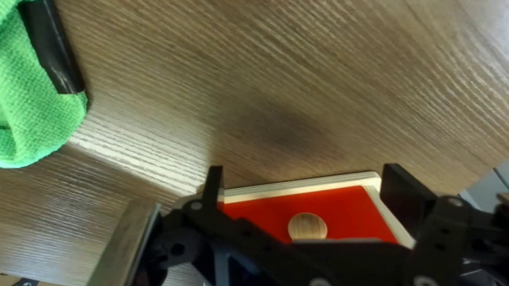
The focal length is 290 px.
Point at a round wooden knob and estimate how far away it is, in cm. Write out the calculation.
Location: (306, 225)
Edge pixels: (288, 226), (326, 225)
Size in pixels = √((326 − 288)² + (226 − 225)²) = 38 px
True size ≈ 2.4 cm
Depth = focal length × true size / size in pixels = 290 × 2.4 / 38 = 18.3 cm
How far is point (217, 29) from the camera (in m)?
0.166
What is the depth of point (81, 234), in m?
0.249
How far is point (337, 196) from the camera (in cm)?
21.8
